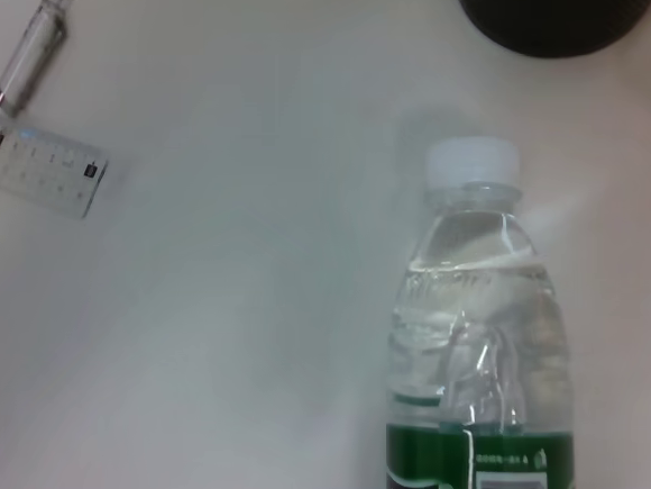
What is the distance between the camera and the surface at <296, 57> (meters)? Answer: Approx. 0.290 m
The surface at <296, 57> and the surface at <164, 442>: distance (meters)? Answer: Approx. 0.167 m
How far away does the surface at <107, 126> sit from the point where this was shot (meters)? Answer: Approx. 0.300 m
I want to know how far the surface at <164, 442> is from the camera. Give it in meters. Answer: Approx. 0.270 m
Tell me how far it is between the surface at <107, 126> and the surface at <19, 260>. Give it in meters. Answer: Approx. 0.069 m
Estimate how far from the lens the surface at <293, 225> is. Give it in meters. Answer: Approx. 0.277 m
